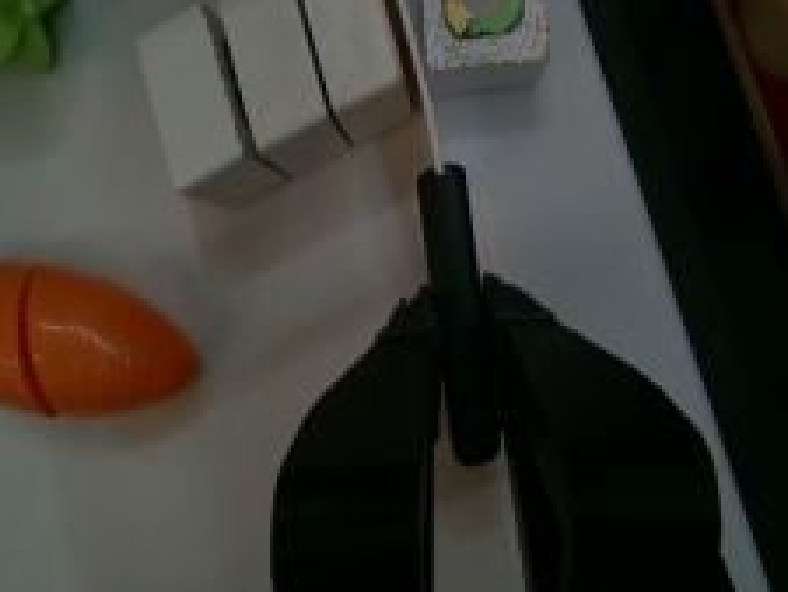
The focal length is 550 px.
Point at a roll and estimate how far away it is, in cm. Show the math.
Pixel: (271, 75)
Opposite edges: (239, 84), (313, 61)
Size in pixels = √((313 - 239)² + (84 - 61)²) = 77 px
Actual size ≈ 2.2 cm
Distance = focal length × actual size / size in pixels = 550 × 2.2 / 77 = 15.7 cm
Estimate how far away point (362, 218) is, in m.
0.207
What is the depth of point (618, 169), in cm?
19.8
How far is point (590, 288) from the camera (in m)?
0.198
